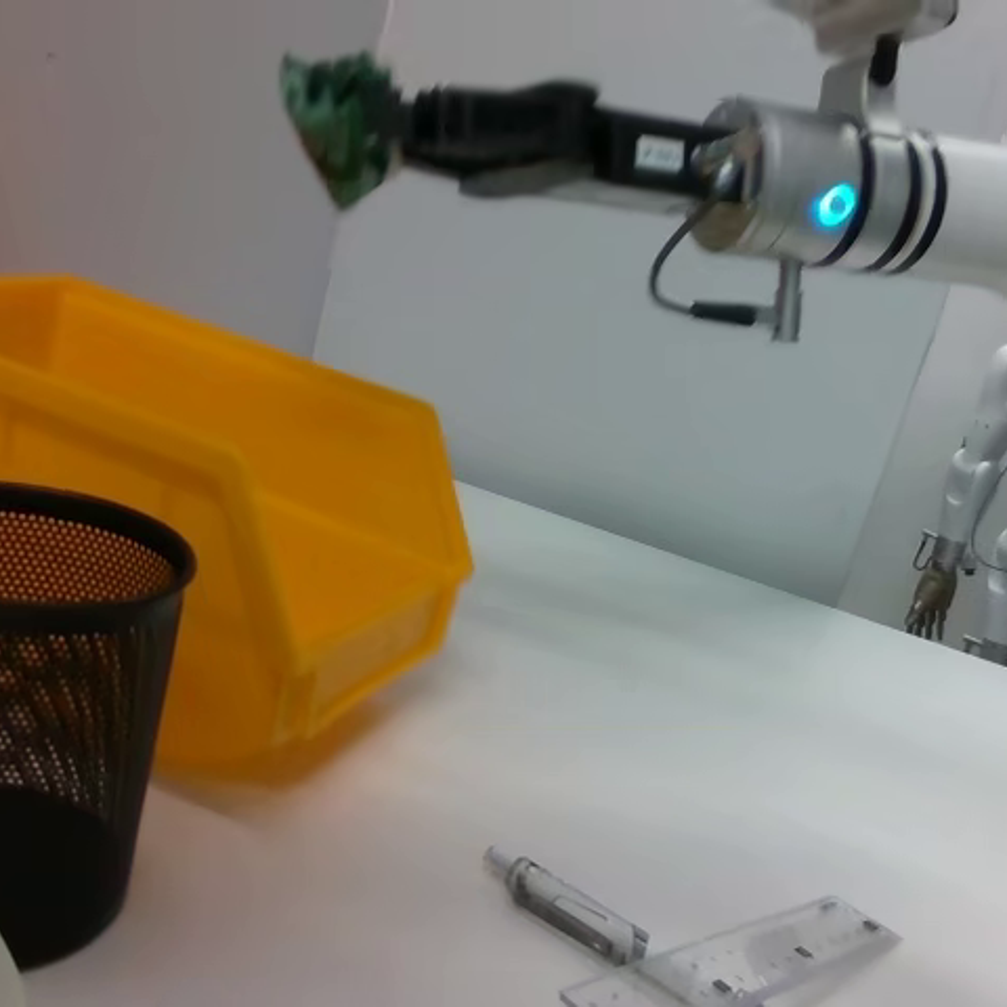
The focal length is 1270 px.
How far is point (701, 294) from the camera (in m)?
0.84
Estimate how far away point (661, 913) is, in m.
0.44
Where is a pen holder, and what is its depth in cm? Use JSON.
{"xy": [26, 735], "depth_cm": 31.2}
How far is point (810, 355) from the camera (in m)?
0.83
